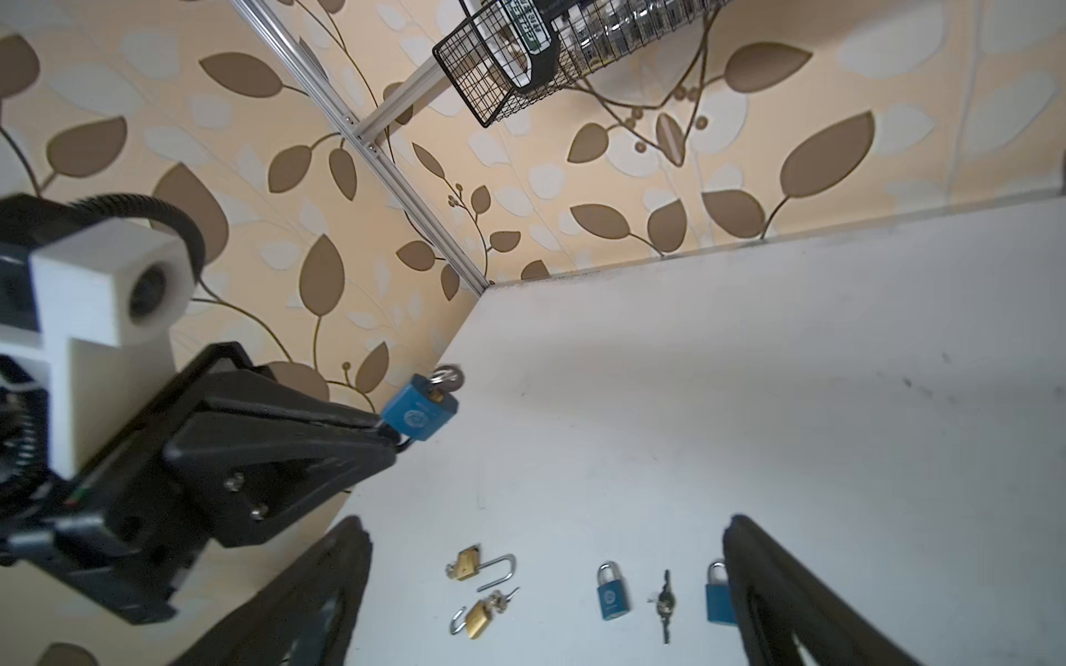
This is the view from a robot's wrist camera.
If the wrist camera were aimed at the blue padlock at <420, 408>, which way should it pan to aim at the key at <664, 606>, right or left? right
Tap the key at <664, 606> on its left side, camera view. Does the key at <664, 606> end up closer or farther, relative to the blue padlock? farther
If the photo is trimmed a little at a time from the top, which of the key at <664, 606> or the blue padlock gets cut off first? the blue padlock
